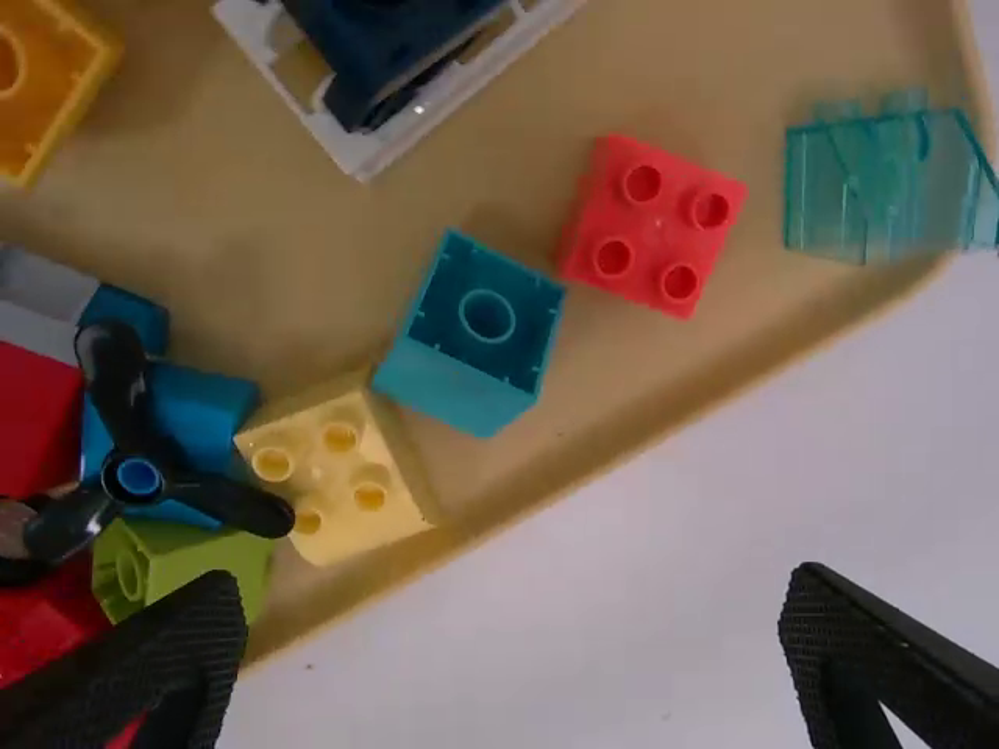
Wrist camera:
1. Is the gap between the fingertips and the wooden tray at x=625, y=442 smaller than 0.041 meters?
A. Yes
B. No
B
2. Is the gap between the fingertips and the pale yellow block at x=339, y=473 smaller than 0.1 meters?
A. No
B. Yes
B
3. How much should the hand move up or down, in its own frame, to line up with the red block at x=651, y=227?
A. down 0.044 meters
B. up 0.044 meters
B
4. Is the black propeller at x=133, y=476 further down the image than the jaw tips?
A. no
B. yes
A
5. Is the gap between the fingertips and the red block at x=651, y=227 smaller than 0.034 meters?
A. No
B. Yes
A
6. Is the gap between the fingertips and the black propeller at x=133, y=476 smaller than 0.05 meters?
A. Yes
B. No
B
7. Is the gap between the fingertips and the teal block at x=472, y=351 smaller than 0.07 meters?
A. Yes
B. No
A
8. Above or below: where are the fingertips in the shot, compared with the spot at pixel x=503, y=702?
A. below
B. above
B
